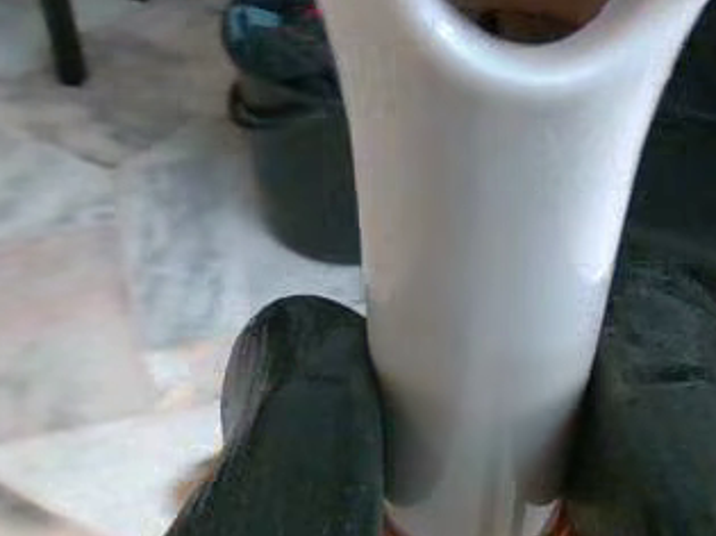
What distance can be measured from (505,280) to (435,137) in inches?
0.53

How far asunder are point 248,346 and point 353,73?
48 millimetres

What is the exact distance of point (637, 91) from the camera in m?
0.065

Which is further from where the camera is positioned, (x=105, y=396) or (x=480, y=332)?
(x=105, y=396)

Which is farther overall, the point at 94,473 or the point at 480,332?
the point at 94,473

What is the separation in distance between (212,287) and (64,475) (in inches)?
10.88

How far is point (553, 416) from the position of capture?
8.2cm

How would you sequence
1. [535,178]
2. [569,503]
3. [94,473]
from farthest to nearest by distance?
[94,473] → [569,503] → [535,178]

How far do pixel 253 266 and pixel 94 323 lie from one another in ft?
0.636

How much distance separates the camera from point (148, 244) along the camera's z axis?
1145 millimetres

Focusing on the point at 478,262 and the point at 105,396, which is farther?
the point at 105,396

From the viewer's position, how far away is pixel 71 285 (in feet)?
3.594

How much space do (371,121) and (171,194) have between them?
1.168m

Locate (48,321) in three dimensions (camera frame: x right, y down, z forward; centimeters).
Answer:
(-34.6, 6.0, 105.8)

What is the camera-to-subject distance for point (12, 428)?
0.968m

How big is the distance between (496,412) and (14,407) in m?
0.986

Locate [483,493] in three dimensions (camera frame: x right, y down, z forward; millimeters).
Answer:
(12, 22, 88)

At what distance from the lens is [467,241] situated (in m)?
0.068

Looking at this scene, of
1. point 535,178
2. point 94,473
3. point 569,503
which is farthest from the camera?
point 94,473

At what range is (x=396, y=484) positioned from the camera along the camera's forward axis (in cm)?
9.3

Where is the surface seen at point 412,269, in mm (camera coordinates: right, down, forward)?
(4, 0, 72)

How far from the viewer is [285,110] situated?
965 millimetres

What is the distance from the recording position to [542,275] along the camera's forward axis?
2.76 inches
